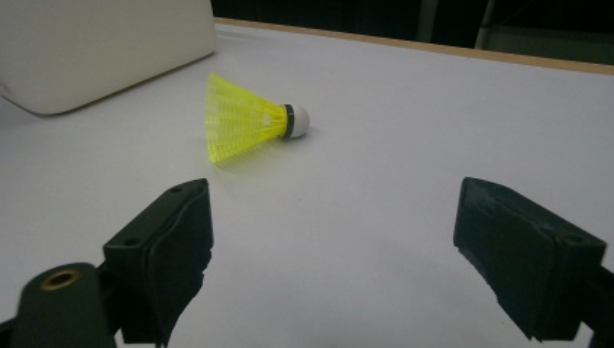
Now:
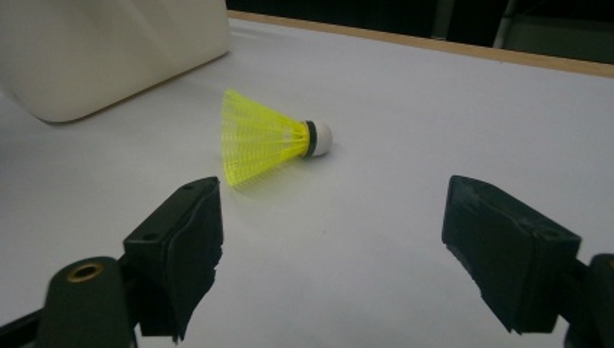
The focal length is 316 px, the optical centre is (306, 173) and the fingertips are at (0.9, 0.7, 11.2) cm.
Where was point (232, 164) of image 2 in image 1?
[214, 142]
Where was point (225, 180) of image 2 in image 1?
[208, 160]
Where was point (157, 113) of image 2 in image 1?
[145, 106]
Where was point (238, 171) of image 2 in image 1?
[220, 147]
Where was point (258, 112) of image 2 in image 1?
[239, 94]
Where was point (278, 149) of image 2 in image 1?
[258, 129]
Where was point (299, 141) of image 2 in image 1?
[277, 122]
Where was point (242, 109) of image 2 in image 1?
[224, 90]
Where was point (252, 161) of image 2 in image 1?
[233, 139]
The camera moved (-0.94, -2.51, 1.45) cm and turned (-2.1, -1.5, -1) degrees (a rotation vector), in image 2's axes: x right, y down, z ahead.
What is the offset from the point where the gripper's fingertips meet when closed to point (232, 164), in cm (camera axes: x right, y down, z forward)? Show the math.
Same point in image 1: (214, 142)
Lens distortion: small
Without the rotation = (214, 142) rotated by (2.1, 1.5, 1) degrees = (223, 129)
Parallax in y = 129 - 164 = -35 px
Pixels from centre = 129 - 173 = -44 px
Depth = (focal length × move down - pixels from centre × move ahead) / parallax = (316 × (-2.51) - (-44) × 1.45) / (-35) = (-793.16 - (-63.8)) / (-35) = -729.36 / (-35) = 20.8 cm
Right of the camera = (x - centre x) × depth / focal length = (232 - 306) × 20.8 / 316 = -4.9 cm
Down from the camera = (y - centre y) × depth / focal length = (164 - 173) × 20.8 / 316 = -0.6 cm
Offset = (right, down, depth) - fingertips = (-4.9, -0.6, 20.8) - (0.9, 0.7, 11.2) = (-5.8, -1.3, 9.6) cm
Between the fingers? no
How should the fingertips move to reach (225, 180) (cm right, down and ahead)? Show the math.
Same point in image 1: (208, 160)
Lens distortion: small
Without the rotation = (208, 160) rotated by (2.1, 1.5, 1) degrees = (217, 147)
Parallax in y = 147 - 180 = -33 px
Pixels from centre = 147 - 173 = -26 px
Depth = (focal length × move down - pixels from centre × move ahead) / parallax = (316 × (-2.51) - (-26) × 1.45) / (-33) = (-793.16 - (-37.7)) / (-33) = -755.46 / (-33) = 22.9 cm
Right of the camera = (x - centre x) × depth / focal length = (225 - 306) × 22.9 / 316 = -5.9 cm
Down from the camera = (y - centre y) × depth / focal length = (180 - 173) × 22.9 / 316 = 0.5 cm
Offset = (right, down, depth) - fingertips = (-5.9, 0.5, 22.9) - (0.9, 0.7, 11.2) = (-6.8, -0.2, 11.7) cm
Between the fingers? no
